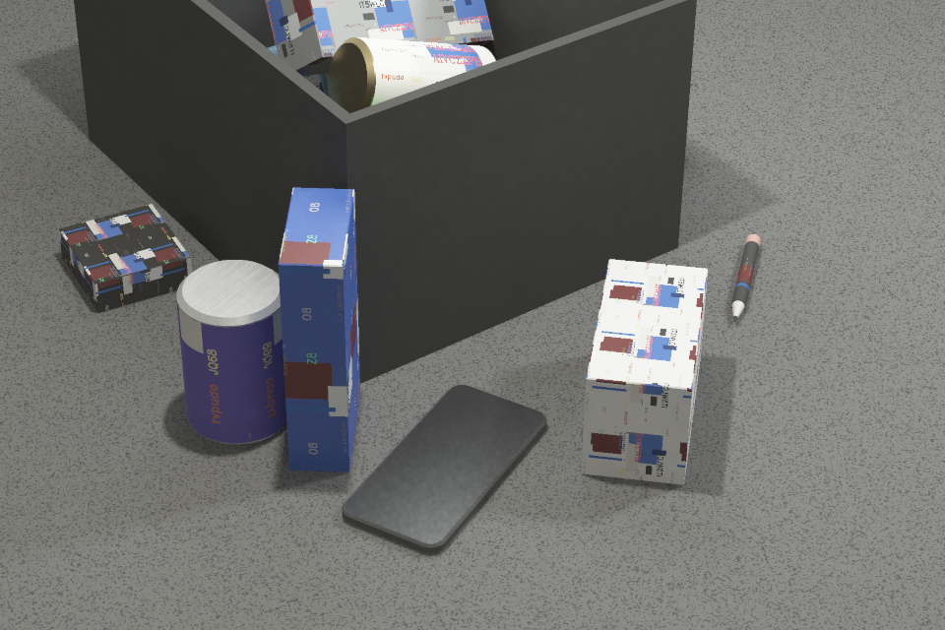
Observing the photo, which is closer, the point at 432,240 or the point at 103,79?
the point at 432,240

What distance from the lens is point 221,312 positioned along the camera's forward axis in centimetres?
149.8

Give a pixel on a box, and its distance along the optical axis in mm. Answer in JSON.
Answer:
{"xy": [644, 372], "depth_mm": 1492}

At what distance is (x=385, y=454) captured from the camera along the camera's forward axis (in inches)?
61.15

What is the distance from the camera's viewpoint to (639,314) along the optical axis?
1544 mm

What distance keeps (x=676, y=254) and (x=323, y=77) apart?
0.329 metres

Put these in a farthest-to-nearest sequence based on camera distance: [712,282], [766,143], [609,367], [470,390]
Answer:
[766,143], [712,282], [470,390], [609,367]

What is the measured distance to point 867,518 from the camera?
59.22 inches

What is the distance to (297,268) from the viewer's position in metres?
1.436

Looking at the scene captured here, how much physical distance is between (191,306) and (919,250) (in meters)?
0.590

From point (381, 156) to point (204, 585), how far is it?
30.8 cm

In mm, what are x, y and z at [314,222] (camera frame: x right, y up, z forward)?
(-103, 60, 1472)

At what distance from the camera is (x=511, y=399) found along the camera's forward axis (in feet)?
5.257

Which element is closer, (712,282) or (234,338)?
(234,338)

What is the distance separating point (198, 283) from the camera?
152.4 centimetres

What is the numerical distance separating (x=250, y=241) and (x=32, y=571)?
330mm

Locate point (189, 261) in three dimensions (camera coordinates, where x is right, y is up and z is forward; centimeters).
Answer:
(-21.2, 4.0, 169.3)

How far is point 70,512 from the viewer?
1.503 metres
